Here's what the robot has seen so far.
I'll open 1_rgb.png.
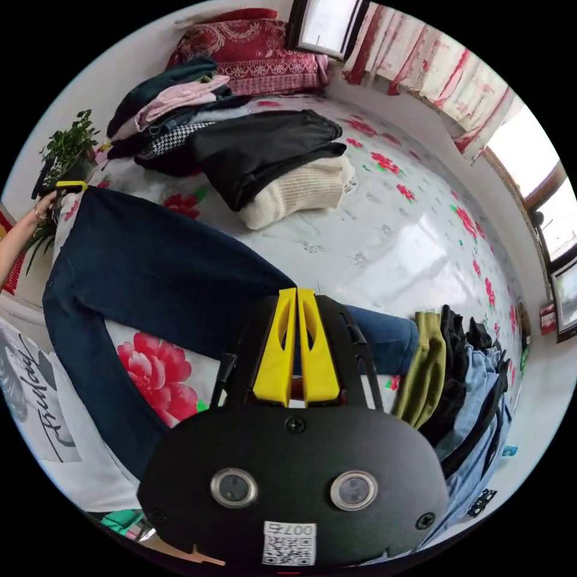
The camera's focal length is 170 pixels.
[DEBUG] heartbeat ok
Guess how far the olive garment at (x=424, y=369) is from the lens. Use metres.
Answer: 0.254
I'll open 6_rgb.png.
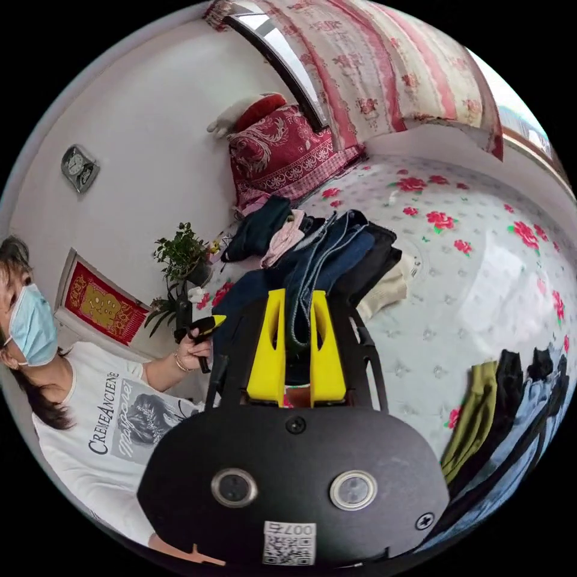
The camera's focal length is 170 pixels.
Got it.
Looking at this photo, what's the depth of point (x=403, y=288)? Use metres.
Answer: 0.394
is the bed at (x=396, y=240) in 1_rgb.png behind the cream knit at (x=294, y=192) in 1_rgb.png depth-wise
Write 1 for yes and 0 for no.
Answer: 1
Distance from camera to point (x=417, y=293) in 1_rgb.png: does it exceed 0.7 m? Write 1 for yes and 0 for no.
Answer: 0
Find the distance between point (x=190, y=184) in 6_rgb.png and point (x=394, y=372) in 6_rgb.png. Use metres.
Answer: 1.543
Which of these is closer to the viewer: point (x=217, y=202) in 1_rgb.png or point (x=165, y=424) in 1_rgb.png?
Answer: point (x=165, y=424) in 1_rgb.png
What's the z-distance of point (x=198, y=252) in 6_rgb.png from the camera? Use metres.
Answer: 0.927
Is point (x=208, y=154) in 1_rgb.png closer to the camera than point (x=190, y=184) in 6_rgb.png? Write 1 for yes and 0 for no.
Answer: 1
